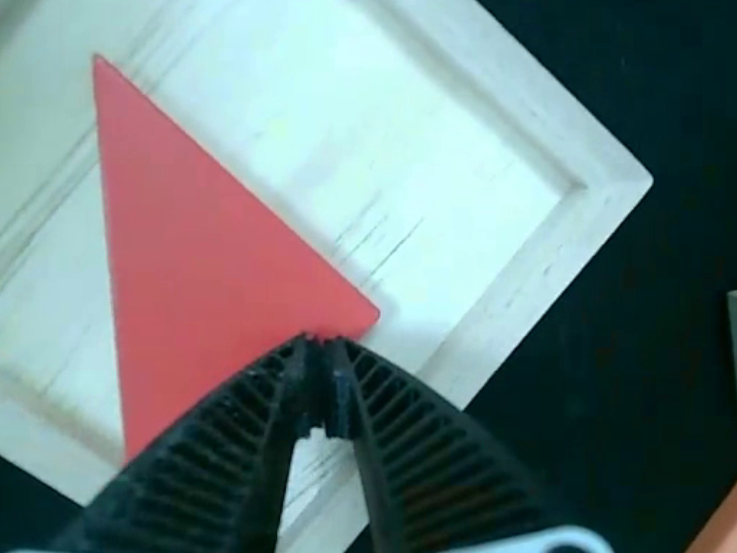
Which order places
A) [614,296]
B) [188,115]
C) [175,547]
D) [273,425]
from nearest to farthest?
[175,547] < [273,425] < [188,115] < [614,296]

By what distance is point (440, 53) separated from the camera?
0.13 metres

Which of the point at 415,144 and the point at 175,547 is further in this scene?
the point at 415,144

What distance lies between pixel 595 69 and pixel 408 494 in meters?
0.10

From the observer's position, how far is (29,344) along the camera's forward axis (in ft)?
0.42

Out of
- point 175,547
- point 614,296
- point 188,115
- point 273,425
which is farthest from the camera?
point 614,296

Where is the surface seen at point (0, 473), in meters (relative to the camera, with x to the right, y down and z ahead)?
(-0.074, 0.040, 0.132)

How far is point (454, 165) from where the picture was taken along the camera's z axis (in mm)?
133

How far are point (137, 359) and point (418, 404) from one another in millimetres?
60

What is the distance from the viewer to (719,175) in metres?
0.14

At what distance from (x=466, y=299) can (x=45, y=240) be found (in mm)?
84

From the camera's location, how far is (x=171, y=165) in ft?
0.41

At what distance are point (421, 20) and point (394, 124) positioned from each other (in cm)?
2.0

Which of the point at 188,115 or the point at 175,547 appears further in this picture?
the point at 188,115

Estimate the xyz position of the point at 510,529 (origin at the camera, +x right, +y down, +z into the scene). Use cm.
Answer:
(1.8, 3.3, 8.5)

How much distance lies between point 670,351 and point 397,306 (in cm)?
6.5

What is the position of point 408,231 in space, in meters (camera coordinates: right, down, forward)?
(0.008, -0.009, 0.135)

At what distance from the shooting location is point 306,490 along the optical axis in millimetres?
142

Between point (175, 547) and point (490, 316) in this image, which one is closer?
point (175, 547)

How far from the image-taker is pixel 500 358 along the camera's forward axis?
139 mm

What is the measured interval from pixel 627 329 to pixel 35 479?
13.0cm

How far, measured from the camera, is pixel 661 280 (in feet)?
0.48

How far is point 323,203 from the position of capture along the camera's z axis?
13.1 centimetres
